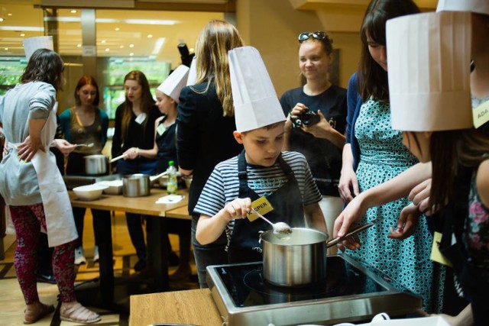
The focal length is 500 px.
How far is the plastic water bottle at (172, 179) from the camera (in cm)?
289.6
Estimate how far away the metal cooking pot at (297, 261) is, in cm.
98.7
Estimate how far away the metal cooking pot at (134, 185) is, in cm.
288.9
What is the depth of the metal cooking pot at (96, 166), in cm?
327.5
